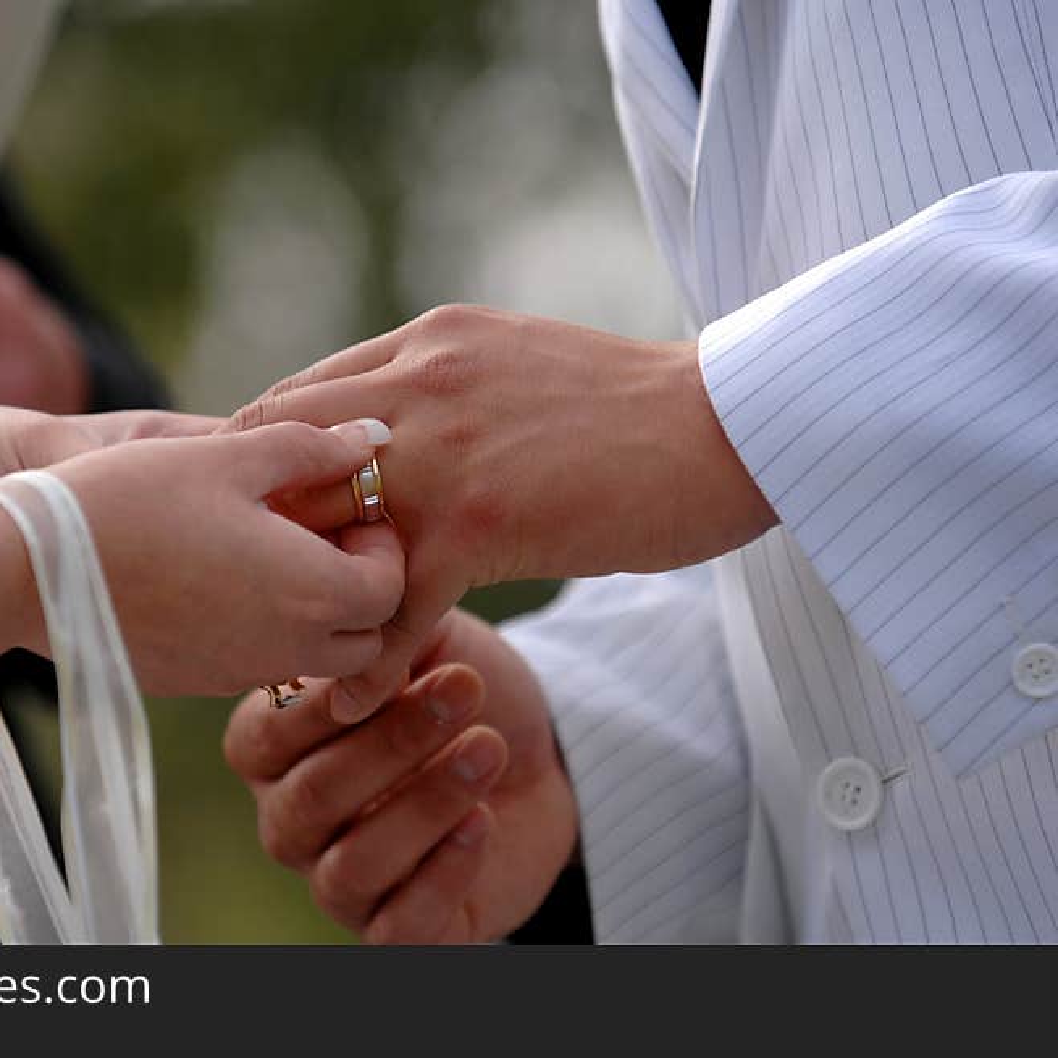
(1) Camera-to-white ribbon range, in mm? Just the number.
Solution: 821
